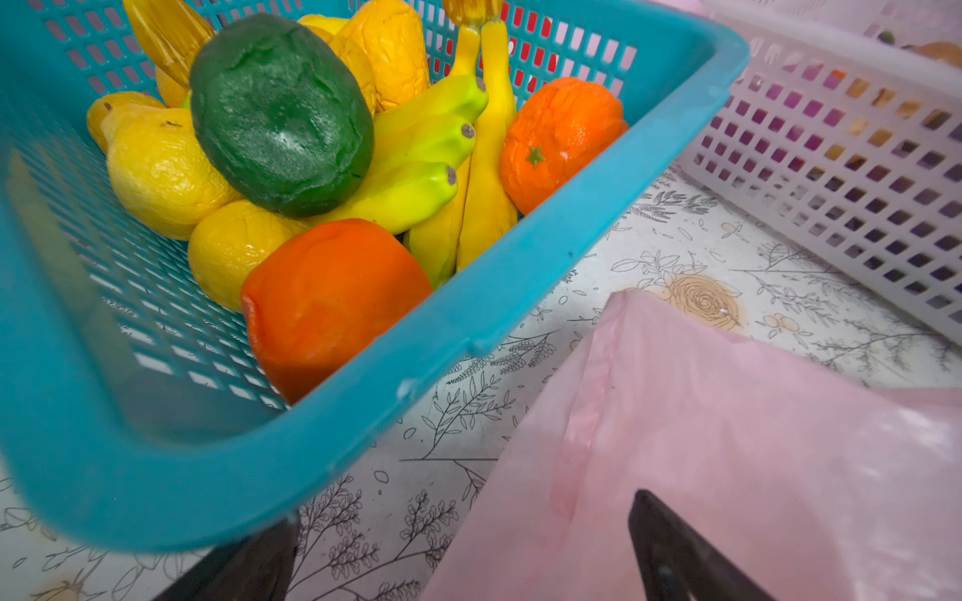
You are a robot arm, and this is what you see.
<question>Which answer, right or left, is the true side of the gripper where the dark green round fruit at (282, 117) sits in the camera view?</question>
<answer>left</answer>
<question>To bring the dark green round fruit at (282, 117) and the gripper together by moving only the dark green round fruit at (282, 117), which way should it go in the camera view: left or right?</question>
<answer>right</answer>
